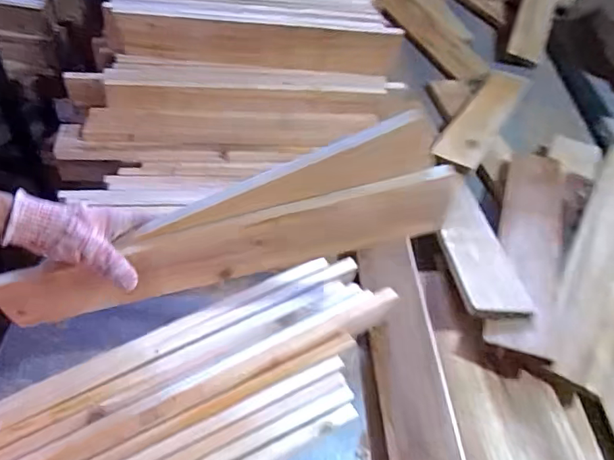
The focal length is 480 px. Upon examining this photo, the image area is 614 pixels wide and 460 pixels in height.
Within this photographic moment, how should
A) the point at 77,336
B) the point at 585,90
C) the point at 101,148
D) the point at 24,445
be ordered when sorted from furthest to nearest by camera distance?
the point at 585,90, the point at 101,148, the point at 77,336, the point at 24,445

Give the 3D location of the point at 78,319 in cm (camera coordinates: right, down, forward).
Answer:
(-32.7, 12.8, 63.5)

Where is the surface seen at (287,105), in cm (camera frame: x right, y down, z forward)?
(-3.9, -21.1, 83.8)

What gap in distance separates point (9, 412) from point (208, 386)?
22.1 centimetres

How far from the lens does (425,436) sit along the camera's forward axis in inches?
23.52

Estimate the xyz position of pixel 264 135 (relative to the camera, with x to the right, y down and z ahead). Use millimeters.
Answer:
(-76, -160, 823)

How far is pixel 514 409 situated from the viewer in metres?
0.638

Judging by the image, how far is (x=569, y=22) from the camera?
4.791ft

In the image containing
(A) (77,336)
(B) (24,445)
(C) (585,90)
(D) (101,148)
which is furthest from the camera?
(C) (585,90)

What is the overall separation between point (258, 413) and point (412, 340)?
24.2 centimetres

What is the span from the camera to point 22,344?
0.600 meters

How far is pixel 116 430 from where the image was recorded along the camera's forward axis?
1.575ft

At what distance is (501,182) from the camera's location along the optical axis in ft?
3.312

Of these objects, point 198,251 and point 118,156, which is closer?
point 198,251

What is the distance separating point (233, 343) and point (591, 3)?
1.386 m

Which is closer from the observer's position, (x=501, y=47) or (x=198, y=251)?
(x=198, y=251)

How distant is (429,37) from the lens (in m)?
1.326

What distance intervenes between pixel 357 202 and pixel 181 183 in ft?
1.155

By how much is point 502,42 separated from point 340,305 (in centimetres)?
103.1

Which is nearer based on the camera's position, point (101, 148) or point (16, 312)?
point (16, 312)

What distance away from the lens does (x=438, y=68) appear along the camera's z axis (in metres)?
1.403

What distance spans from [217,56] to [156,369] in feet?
1.840

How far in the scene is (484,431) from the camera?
2.009 ft
